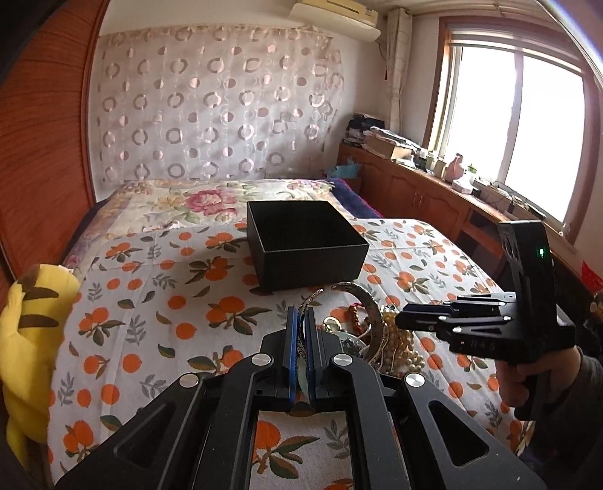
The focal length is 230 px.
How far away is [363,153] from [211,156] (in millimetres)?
1358

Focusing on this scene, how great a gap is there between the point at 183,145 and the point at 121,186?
81.8 cm

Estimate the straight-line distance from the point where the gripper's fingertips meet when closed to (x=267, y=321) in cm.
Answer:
10.8

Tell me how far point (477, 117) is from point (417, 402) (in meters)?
2.17

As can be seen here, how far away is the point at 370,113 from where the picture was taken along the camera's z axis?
203.8 centimetres

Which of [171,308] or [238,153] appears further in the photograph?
[238,153]

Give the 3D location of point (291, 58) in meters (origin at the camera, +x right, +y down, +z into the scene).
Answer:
(-0.088, -1.744, 1.491)

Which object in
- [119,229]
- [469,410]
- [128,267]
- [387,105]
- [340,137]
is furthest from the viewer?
[340,137]

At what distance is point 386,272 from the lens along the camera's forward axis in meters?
0.32

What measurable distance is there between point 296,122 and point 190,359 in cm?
217.2

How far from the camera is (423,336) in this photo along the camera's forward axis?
0.760 feet

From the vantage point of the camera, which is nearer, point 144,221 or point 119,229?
point 119,229

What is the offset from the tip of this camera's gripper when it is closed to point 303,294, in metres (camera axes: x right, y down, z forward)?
(0.003, 0.009, 0.136)

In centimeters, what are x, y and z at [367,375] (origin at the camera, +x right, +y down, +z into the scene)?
(2.3, 4.1, 7.0)

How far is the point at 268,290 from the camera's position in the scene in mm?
257

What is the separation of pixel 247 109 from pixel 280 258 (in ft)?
6.50

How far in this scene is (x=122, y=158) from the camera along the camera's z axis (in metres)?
1.44

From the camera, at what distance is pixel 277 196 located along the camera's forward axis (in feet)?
3.97

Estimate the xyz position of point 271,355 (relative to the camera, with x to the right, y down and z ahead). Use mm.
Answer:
(-11, 39, 85)

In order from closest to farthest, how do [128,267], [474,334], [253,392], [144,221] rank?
[253,392], [474,334], [128,267], [144,221]

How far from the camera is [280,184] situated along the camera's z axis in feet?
4.46

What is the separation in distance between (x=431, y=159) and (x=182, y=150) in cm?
210.5

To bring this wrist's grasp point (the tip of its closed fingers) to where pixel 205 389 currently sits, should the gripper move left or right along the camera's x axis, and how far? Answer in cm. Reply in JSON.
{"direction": "left", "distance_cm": 3.2}

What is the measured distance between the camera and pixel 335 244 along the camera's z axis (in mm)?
339

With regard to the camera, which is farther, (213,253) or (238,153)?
(238,153)

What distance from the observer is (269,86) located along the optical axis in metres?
1.61

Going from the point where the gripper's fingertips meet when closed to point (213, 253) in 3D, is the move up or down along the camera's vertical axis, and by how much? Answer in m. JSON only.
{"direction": "up", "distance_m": 0.040}
